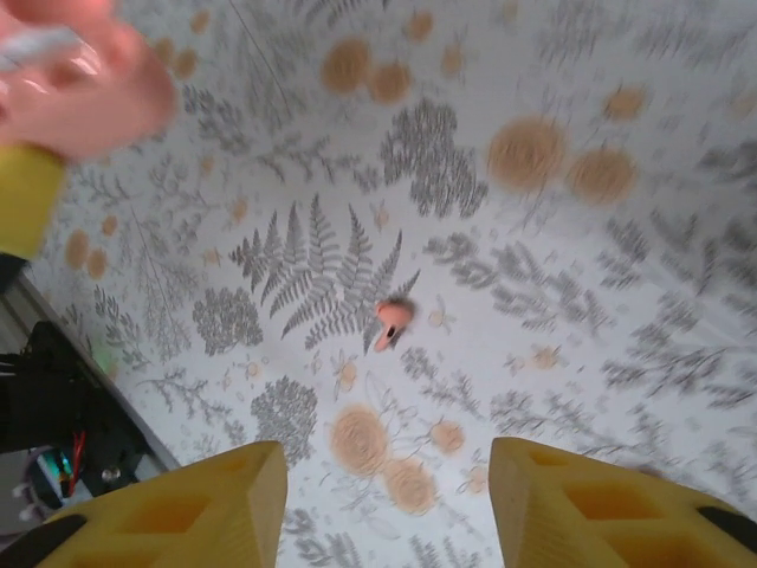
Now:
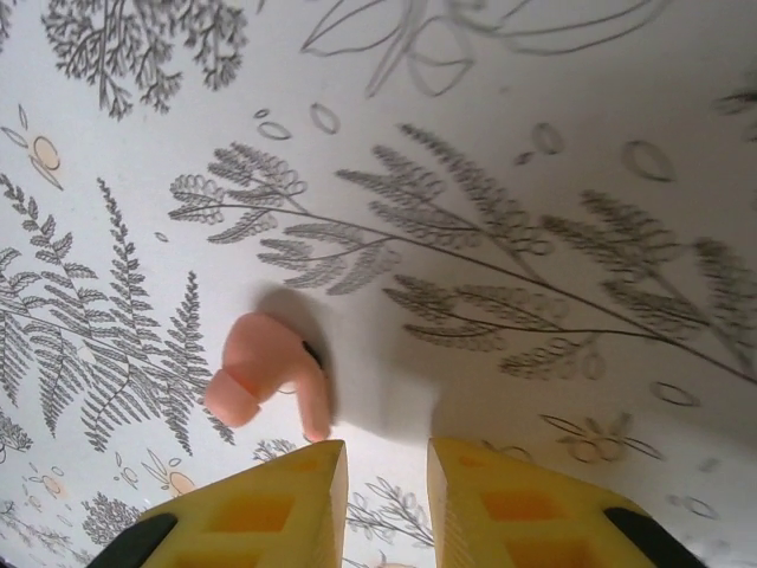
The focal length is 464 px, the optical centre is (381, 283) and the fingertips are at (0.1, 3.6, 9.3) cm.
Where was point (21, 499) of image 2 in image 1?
[217, 379]
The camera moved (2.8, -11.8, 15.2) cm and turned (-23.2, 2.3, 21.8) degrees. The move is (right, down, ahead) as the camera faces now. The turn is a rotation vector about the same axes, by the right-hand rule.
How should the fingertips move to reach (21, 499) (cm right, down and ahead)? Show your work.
Match in image 1: (217, 379)
Lens distortion: small
Corrected for the turn = (217, 379) rotated by (23.2, -2.3, -21.8) degrees = (212, 251)
Shift in y = 251 − 499 = -248 px
Pixels from centre = 251 − 283 = -32 px
Depth = (focal length × move down − pixels from centre × move ahead) / shift = (464 × (-11.8) − (-32) × 15.2) / (-248) = (-5475.2 − (-486.4)) / (-248) = -4988.8 / (-248) = 20.1 cm
Right of the camera ≈ -15.8 cm
Down from the camera ≈ 9.5 cm
Offset = (right, down, depth) − fingertips = (-15.8, 9.5, 20.1) − (0.1, 3.6, 9.3) = (-15.9, 5.9, 10.8) cm
Between the fingers? no
